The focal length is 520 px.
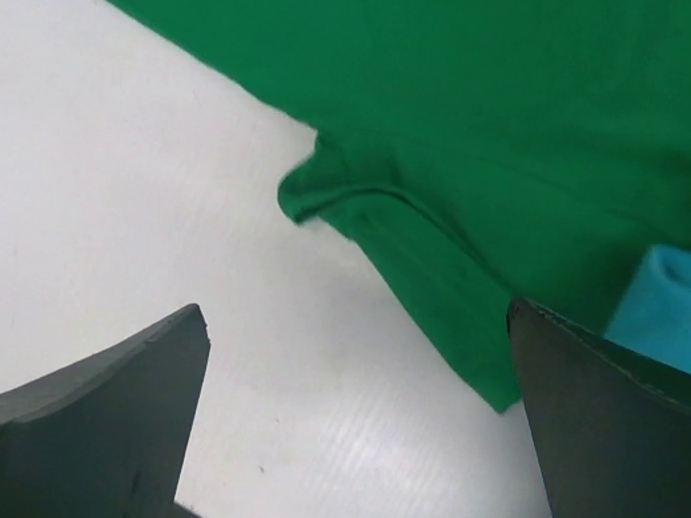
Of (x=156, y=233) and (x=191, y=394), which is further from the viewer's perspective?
(x=156, y=233)

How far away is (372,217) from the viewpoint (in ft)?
0.91

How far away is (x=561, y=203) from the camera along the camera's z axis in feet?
0.86

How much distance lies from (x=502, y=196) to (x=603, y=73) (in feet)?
0.27

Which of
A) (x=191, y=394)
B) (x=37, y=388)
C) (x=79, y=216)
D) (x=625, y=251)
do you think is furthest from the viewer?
(x=79, y=216)

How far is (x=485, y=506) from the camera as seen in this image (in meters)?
0.27

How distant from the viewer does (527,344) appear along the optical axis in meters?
0.13

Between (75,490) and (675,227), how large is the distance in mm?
272

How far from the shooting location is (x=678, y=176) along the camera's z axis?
253 mm

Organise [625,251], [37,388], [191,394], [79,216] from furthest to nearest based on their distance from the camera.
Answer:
[79,216], [625,251], [191,394], [37,388]

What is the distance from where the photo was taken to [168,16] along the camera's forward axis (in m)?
0.30

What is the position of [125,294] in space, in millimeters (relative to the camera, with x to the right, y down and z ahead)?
(-126, 20, 301)

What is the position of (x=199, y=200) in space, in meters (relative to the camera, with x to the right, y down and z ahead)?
(-0.082, -0.033, 0.295)

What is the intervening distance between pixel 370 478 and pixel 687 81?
262 millimetres

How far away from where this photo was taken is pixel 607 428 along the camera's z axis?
0.292 ft

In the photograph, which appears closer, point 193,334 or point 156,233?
point 193,334

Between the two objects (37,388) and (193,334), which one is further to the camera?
(193,334)

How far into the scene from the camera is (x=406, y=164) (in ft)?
0.89

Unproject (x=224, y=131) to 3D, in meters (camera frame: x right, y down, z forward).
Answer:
(-0.068, -0.072, 0.293)

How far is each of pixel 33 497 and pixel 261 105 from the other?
0.25 meters

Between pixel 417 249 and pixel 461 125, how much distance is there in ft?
0.23

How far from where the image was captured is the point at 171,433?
0.401 feet

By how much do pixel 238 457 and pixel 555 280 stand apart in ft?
0.64
